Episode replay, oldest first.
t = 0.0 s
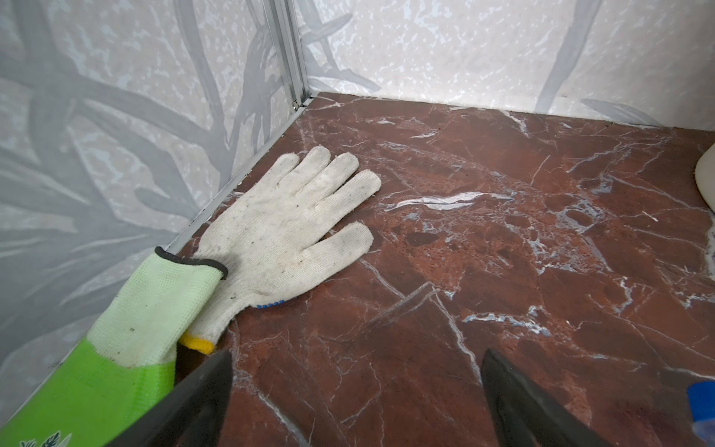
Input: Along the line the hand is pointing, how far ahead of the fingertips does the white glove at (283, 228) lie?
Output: 13.8 cm
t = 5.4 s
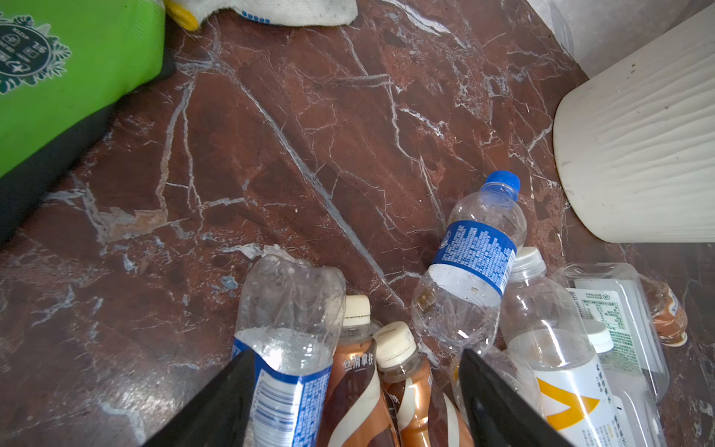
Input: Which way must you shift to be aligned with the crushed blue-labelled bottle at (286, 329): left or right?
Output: Left
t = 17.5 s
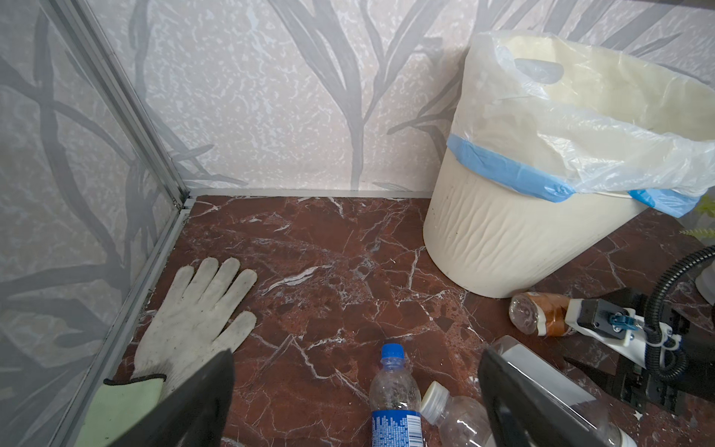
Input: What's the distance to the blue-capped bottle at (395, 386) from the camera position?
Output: 29.3 cm
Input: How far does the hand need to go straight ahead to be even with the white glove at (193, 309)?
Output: 22.2 cm
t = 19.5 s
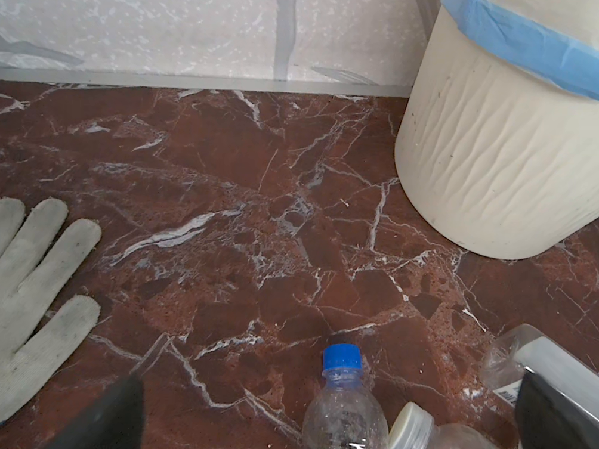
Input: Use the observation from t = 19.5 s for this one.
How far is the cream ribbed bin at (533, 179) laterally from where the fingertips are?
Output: 16.6 cm to the right
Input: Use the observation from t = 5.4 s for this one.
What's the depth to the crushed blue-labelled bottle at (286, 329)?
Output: 12.3 cm
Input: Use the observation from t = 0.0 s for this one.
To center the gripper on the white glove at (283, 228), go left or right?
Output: Left
